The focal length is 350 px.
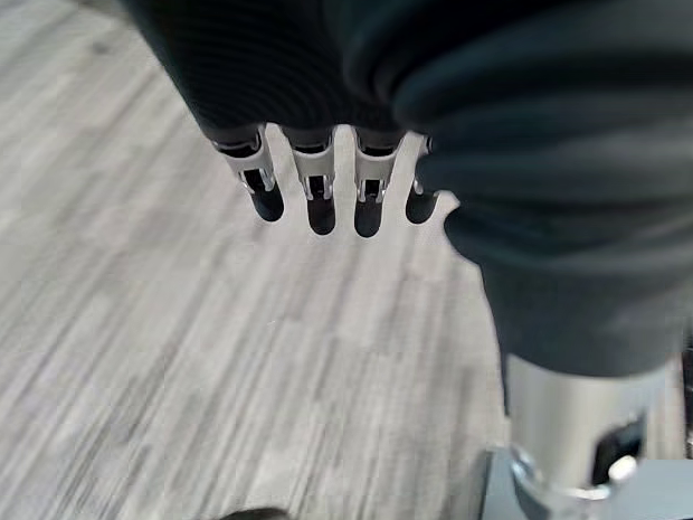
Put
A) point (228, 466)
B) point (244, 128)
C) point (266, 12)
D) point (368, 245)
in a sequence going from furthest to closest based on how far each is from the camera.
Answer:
point (368, 245) → point (228, 466) → point (244, 128) → point (266, 12)

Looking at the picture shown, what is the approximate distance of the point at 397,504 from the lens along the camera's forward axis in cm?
54.1

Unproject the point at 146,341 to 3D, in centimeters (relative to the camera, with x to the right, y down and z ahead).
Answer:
(-31.8, 13.1, 55.7)

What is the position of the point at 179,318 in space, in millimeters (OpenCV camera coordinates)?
(-277, 97, 580)

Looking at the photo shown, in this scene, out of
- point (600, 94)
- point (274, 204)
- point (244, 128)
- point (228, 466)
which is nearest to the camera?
point (600, 94)

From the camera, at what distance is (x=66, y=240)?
600 mm

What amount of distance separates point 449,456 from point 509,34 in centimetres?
67.8

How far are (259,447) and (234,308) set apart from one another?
0.229 metres

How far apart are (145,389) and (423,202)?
54.4 centimetres

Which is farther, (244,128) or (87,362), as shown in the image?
(87,362)

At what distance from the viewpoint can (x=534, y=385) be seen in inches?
2.64

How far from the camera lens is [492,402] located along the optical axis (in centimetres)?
64.4

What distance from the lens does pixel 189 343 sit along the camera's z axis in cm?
56.7

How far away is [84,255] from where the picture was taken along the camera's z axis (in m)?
0.594

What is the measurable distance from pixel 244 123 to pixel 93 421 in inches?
23.60

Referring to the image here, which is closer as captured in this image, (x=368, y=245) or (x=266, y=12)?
(x=266, y=12)

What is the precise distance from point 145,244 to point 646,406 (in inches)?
27.28

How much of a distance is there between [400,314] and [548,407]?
604 mm

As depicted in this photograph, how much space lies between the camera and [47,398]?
1.641 feet

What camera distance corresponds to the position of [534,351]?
6.5 cm

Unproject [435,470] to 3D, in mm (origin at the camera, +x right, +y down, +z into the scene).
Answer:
(151, 358, 573)

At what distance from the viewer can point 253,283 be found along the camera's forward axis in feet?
2.049
